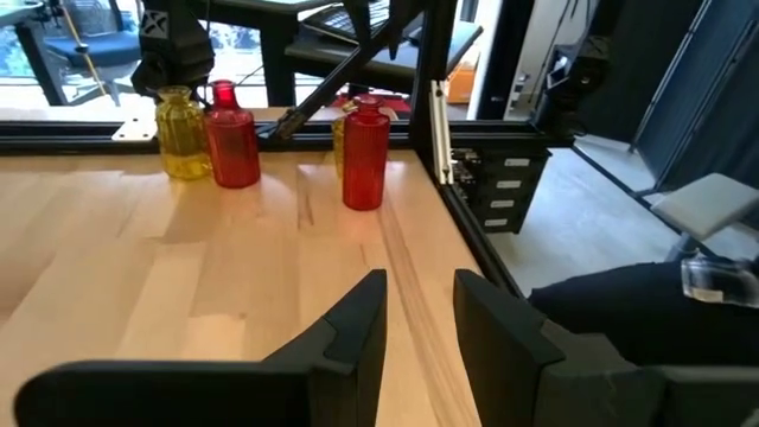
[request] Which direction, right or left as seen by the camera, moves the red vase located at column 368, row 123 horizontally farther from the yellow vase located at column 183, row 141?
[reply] Right.
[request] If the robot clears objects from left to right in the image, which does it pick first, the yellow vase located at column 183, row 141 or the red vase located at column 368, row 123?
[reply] The yellow vase.
